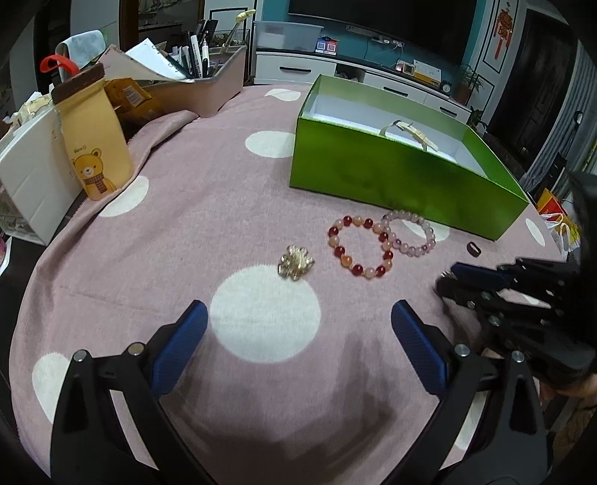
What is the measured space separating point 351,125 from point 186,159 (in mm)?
253

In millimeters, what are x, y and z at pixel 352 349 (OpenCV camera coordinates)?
(35, 74, 133)

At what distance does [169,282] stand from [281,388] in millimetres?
104

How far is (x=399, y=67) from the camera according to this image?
1.521 m

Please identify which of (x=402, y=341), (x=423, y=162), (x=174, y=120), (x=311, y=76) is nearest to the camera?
(x=402, y=341)

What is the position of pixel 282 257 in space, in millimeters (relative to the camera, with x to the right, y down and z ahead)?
(-12, 15, 166)

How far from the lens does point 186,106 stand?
28.6cm

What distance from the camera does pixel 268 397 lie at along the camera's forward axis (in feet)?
0.356

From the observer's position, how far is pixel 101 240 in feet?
0.496

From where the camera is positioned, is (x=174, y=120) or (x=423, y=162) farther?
(x=174, y=120)

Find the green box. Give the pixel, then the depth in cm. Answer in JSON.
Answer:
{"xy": [392, 175], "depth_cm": 18.8}

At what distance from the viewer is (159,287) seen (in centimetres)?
13.9

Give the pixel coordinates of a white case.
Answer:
[29, 179]

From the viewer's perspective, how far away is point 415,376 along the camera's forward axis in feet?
0.400

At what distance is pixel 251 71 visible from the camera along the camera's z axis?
4.723ft

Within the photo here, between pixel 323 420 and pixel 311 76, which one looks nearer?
pixel 323 420

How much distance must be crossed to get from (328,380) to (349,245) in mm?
107

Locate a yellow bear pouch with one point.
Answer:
(93, 149)

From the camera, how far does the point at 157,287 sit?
0.139 metres

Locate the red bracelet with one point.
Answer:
[358, 268]

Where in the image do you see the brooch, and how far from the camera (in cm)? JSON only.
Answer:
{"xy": [294, 266], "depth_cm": 15.6}

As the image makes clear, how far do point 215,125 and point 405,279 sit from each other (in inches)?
12.13
